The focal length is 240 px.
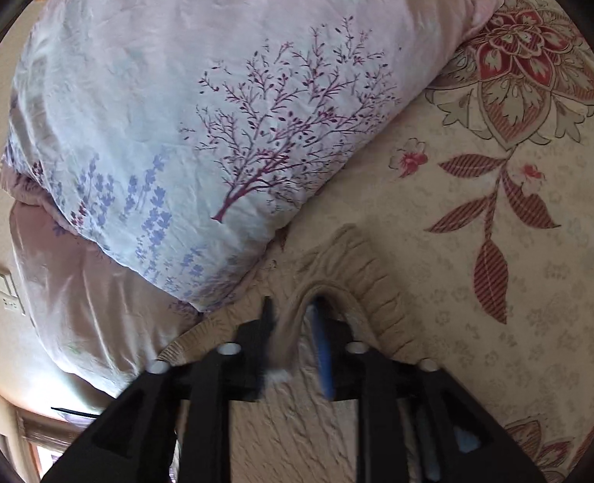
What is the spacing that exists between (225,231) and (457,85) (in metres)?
0.19

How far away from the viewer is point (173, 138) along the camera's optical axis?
0.364 feet

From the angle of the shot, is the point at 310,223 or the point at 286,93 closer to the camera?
the point at 286,93

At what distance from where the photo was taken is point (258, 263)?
209mm

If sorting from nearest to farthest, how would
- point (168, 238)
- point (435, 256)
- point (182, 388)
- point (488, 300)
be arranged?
point (182, 388), point (488, 300), point (435, 256), point (168, 238)

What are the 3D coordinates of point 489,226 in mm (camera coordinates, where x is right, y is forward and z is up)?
(92, 86, 8)

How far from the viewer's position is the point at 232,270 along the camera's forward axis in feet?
0.63

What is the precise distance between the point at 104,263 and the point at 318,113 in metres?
0.27

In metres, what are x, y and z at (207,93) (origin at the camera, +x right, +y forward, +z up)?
(-0.045, 0.097, 0.075)

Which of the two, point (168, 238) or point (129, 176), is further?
point (168, 238)

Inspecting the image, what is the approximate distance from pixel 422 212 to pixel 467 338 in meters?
0.07

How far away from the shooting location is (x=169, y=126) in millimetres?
106

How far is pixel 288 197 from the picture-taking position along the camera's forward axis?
0.15 metres

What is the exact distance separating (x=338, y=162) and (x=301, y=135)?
0.03 meters

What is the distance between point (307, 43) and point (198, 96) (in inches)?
2.37

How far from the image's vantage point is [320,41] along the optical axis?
3.23 inches

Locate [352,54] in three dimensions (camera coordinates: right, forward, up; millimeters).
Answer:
(27, 86, 90)

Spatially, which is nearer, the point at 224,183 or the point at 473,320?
the point at 473,320

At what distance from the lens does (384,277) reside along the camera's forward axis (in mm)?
119

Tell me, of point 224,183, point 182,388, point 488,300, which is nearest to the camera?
point 182,388

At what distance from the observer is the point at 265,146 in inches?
4.67

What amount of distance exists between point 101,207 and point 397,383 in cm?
22.3

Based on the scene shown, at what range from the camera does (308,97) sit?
3.99 inches
